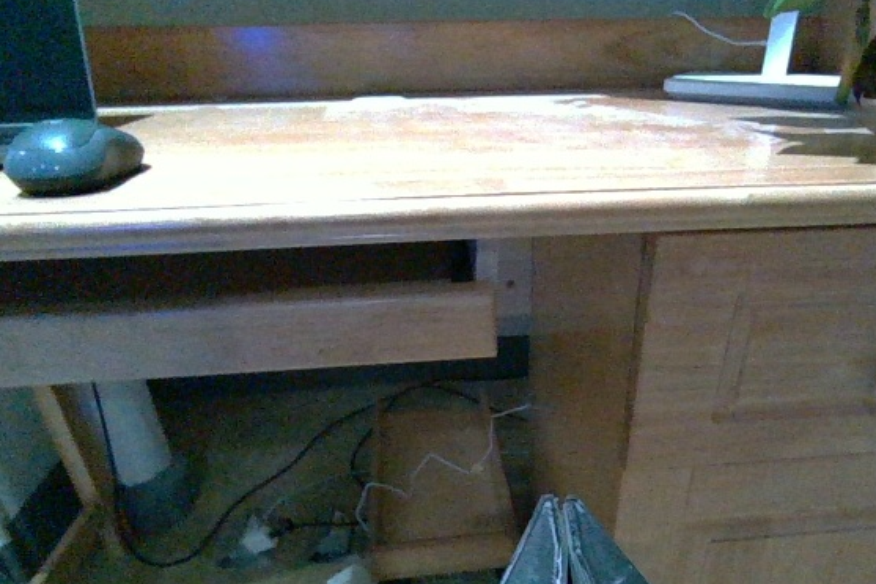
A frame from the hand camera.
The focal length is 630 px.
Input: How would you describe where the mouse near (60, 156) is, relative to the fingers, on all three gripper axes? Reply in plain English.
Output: In the end effector's own frame, reaching the mouse near (60, 156) takes a move of 27 cm left, 0 cm up and 31 cm forward.
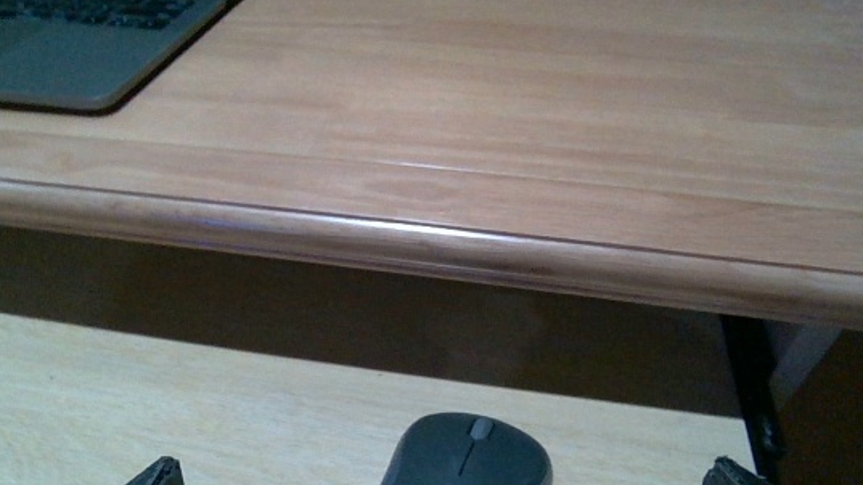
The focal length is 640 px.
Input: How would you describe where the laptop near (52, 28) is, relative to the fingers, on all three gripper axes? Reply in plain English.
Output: In the end effector's own frame, reaching the laptop near (52, 28) takes a move of 21 cm left, 4 cm up and 34 cm forward.
